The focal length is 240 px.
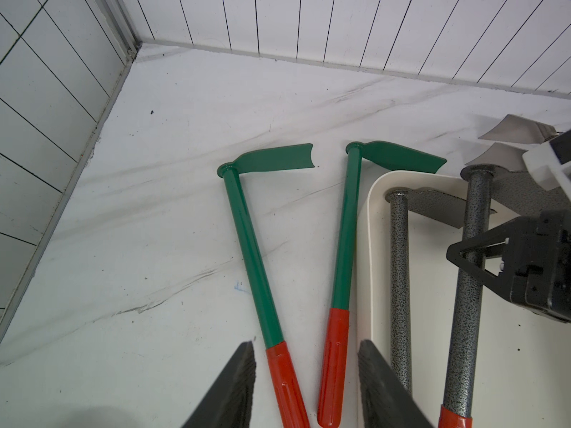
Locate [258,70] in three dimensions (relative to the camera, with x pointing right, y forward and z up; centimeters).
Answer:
(-4.8, 45.2, 25.0)

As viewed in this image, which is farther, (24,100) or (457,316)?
(24,100)

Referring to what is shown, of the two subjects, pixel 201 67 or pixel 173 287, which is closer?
pixel 173 287

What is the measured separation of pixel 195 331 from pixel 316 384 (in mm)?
148

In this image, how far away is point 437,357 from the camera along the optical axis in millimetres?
279

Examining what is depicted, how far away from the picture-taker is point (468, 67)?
474mm

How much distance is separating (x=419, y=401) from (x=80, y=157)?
562 millimetres

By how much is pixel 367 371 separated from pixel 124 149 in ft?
1.37

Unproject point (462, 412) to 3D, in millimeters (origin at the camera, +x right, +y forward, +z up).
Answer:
(153, 199, -161)

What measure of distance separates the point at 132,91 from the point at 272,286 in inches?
15.09

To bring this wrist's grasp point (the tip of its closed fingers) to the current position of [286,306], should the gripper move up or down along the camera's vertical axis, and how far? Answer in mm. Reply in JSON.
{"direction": "down", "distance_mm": 56}

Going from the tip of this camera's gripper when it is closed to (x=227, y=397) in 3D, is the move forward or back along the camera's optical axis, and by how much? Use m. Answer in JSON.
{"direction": "back", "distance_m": 0.029}

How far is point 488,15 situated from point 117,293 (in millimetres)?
696

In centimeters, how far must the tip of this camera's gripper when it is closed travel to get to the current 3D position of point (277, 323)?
19.1

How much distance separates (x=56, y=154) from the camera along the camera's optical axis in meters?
0.36

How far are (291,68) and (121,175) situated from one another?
0.34 m

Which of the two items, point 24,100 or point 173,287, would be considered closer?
point 173,287

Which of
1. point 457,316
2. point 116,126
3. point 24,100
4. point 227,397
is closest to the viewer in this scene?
point 227,397

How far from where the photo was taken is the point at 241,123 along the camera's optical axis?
0.40 m

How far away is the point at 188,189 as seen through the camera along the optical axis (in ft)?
1.15

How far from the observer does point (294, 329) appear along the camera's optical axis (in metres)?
0.29

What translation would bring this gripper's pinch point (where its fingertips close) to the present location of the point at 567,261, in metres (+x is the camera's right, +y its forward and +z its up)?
(0.185, 0.057, 0.021)

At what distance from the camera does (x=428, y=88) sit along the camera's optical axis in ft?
1.51

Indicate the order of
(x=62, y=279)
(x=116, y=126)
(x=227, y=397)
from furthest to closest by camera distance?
1. (x=116, y=126)
2. (x=62, y=279)
3. (x=227, y=397)

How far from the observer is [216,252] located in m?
0.32

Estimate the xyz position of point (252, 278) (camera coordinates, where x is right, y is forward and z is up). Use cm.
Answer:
(-3.9, 28.9, -7.2)

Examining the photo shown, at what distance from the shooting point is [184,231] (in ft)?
1.07
